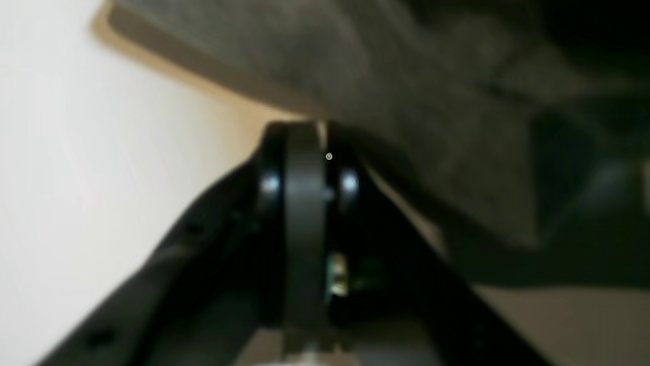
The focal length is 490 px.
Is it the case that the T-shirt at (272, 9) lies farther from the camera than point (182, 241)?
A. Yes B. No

A. Yes

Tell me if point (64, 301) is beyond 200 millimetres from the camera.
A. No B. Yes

A. No

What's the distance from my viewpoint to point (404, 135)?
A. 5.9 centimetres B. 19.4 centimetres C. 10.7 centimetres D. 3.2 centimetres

C. 10.7 centimetres

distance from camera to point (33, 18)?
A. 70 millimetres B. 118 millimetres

B. 118 millimetres

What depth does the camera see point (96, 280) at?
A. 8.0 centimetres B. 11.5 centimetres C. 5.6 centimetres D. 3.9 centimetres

B. 11.5 centimetres

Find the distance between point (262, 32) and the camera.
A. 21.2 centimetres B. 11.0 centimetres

B. 11.0 centimetres

